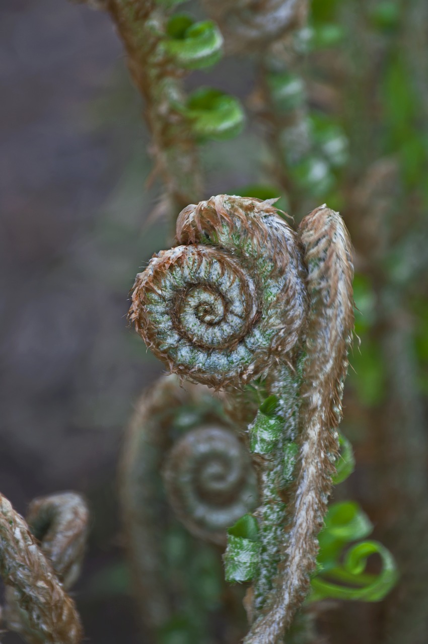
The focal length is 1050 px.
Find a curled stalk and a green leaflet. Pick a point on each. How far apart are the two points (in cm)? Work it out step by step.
Curled stalk: pixel (193, 493), depth: about 20.2 cm
Green leaflet: pixel (353, 560), depth: about 18.9 cm
Gap across the image: about 3.1 cm
Depth gap = 20.2 - 18.9 = 1.3 cm
Distance = sqrt(gap across the image^2 + depth gap^2) = sqrt(3.1^2 + 1.3^2) = 3.4 cm
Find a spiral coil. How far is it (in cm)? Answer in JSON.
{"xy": [223, 293], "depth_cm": 15.4}
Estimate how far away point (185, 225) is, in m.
0.157
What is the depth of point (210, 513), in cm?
20.1
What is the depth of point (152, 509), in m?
0.225
